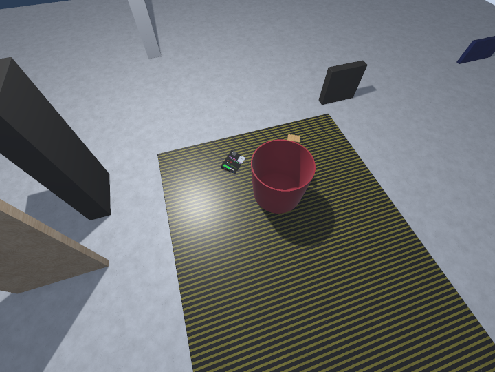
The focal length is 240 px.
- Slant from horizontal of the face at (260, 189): 86 deg
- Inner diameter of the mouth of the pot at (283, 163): 8.6 inches
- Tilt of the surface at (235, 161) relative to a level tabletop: 14 deg
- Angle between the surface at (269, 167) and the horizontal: 86 deg
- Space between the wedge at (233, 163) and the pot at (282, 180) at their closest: 4.0 inches
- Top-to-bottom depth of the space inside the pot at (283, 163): 7.7 inches
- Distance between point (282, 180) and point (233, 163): 9.3 inches
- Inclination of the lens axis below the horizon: 58 deg
